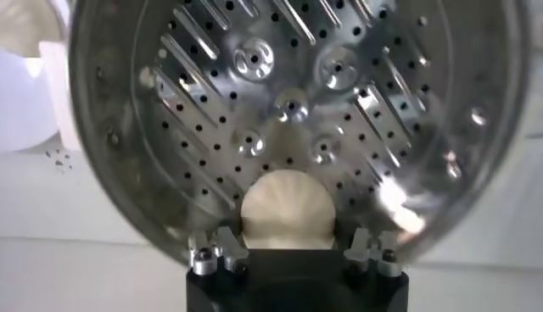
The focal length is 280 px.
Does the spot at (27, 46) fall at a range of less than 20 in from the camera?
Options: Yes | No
Yes
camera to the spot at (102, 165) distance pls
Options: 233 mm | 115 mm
233 mm
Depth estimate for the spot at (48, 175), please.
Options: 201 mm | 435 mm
435 mm
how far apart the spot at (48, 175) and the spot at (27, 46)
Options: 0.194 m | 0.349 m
0.194 m
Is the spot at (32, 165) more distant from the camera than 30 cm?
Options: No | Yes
Yes
